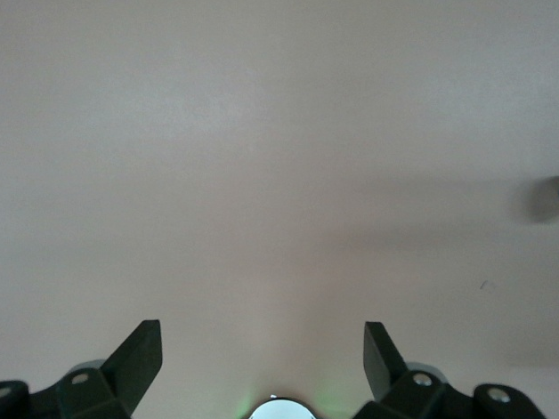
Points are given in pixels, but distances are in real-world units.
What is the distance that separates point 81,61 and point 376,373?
67.4 cm

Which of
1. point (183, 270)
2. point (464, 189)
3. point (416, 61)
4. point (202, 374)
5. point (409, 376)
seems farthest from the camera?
point (202, 374)

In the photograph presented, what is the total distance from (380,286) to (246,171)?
327mm

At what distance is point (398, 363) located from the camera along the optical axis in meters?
0.12

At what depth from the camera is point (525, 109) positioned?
1.848 feet

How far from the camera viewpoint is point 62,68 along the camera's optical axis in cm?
59.6

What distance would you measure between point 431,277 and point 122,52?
673mm

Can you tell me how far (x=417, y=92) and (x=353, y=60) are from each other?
0.12 m

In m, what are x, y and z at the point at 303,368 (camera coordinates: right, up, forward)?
(0.049, -0.318, 0.683)

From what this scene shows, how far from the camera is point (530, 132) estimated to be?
56.9 centimetres

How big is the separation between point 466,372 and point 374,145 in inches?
18.94

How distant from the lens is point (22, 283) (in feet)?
2.24

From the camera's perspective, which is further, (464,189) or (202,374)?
(202,374)

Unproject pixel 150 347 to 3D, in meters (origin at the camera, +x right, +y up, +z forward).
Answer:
(-0.053, -0.057, 0.142)

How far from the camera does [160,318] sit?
67.9cm

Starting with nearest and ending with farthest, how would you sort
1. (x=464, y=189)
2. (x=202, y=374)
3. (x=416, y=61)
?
(x=416, y=61)
(x=464, y=189)
(x=202, y=374)

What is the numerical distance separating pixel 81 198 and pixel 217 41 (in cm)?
37.7

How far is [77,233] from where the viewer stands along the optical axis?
2.146 ft

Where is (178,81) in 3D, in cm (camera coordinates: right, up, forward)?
(-17.2, 21.8, 58.8)

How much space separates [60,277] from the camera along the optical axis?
0.68 meters

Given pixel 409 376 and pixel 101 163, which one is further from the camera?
pixel 101 163

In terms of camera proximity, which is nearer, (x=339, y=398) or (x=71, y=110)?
(x=71, y=110)

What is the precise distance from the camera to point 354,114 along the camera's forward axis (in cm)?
58.2
